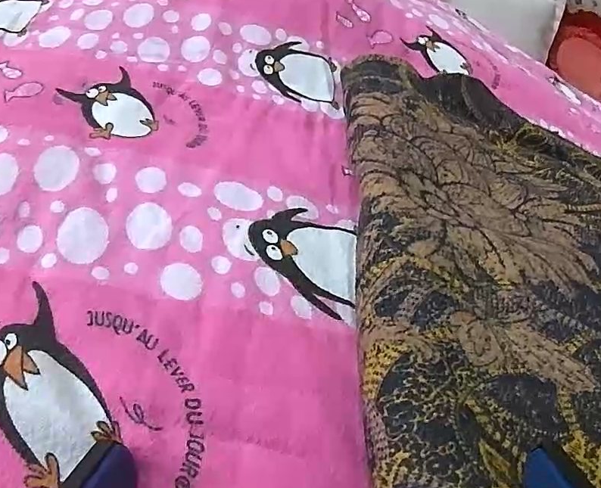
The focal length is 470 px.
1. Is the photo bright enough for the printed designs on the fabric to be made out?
Yes, the scene is lit well enough for the printed designs to be clearly visible.
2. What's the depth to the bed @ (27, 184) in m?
0.152
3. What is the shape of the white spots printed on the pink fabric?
The white spots are round, ranging from circular to slightly oval.
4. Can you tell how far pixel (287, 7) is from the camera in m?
0.283
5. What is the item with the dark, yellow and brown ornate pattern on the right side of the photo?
It is a piece of patterned cloth.
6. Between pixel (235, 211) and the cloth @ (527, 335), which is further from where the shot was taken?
pixel (235, 211)
